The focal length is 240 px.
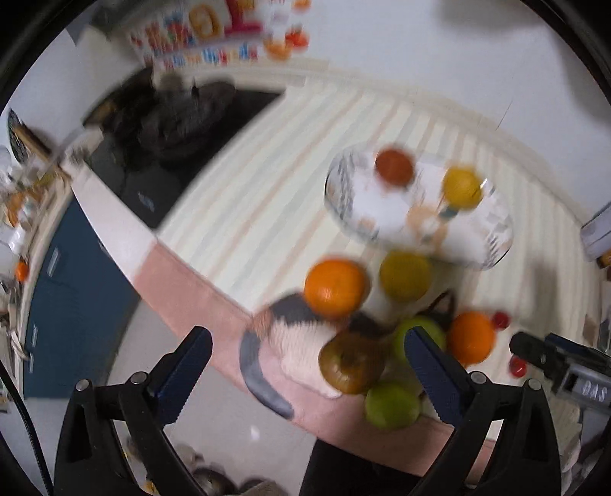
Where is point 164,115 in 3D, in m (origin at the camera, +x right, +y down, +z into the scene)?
(-0.355, -0.358, 0.422)

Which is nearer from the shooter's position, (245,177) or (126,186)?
(245,177)

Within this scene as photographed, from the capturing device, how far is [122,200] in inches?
15.08

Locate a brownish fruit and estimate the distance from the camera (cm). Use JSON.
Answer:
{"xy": [351, 363], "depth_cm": 19.4}

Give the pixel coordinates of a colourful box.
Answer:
(202, 30)

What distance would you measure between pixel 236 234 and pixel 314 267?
13.5cm

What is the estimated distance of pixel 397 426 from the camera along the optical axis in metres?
0.177

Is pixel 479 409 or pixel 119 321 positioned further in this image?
pixel 119 321

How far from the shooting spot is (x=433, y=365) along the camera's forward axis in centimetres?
7.5

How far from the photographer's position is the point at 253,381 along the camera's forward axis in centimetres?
24.9

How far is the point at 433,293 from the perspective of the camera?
26.0 cm

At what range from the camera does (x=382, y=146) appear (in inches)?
13.55

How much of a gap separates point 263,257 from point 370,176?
18.8 centimetres

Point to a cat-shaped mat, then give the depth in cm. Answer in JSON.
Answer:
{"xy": [290, 335], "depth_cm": 26.4}

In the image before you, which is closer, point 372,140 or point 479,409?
point 479,409

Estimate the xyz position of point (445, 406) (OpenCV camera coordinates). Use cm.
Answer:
(5.0, 5.3, 6.1)

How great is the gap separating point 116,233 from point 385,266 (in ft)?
1.607

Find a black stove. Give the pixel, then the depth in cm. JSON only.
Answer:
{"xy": [183, 126], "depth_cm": 40.6}

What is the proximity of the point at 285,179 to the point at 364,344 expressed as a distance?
256 mm

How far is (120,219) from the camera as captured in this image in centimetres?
36.8

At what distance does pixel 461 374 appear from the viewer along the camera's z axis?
0.063 meters
